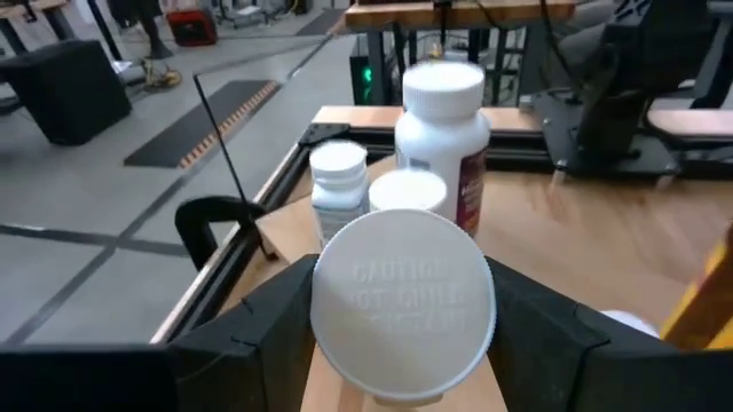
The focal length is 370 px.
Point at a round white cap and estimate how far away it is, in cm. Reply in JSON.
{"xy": [408, 188], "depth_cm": 20.7}
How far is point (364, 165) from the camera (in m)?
0.265
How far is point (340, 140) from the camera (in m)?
0.520
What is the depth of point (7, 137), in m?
2.732
